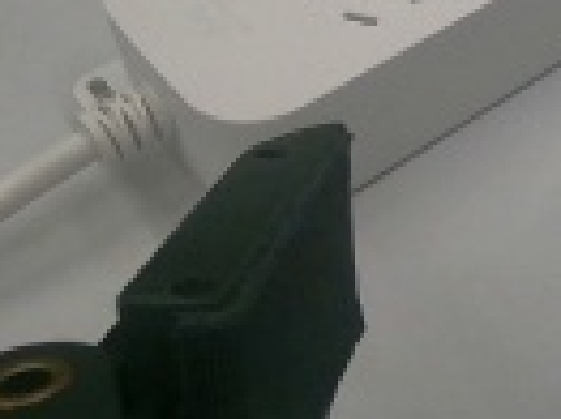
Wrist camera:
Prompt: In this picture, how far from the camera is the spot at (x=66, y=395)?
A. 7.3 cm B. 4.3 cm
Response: A. 7.3 cm

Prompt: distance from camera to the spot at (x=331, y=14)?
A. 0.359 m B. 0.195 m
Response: B. 0.195 m

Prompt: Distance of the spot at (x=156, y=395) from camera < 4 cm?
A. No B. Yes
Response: A. No

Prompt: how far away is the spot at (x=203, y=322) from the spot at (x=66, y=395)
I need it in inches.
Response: 0.4 in

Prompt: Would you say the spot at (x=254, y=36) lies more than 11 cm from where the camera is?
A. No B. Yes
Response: B. Yes

